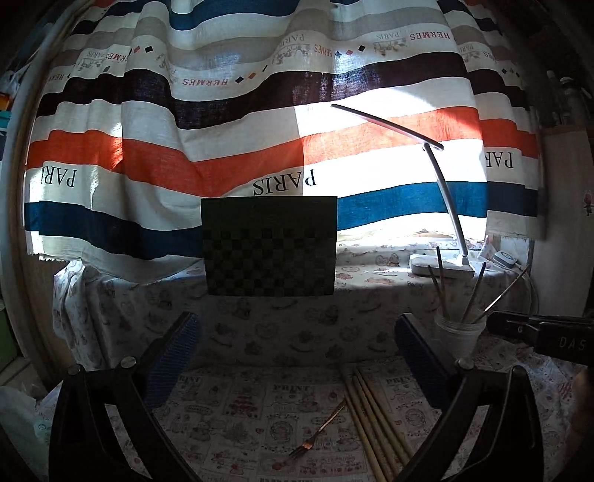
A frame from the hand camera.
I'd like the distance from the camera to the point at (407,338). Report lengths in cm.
The distance from the camera to the point at (407,338) is 8.7 cm.
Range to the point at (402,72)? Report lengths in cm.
The distance from the camera to the point at (402,72) is 31.8 cm.
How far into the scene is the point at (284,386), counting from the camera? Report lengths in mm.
Measured from the camera, the point at (284,386) is 301 mm away.
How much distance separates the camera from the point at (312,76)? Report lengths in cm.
Relative to the camera, the point at (312,76) sits at a depth of 31.7 cm.
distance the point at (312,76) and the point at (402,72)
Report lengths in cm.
The real-world distance between the point at (312,76) and the point at (402,72) is approximately 19.3 cm.
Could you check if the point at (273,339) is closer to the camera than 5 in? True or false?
False.
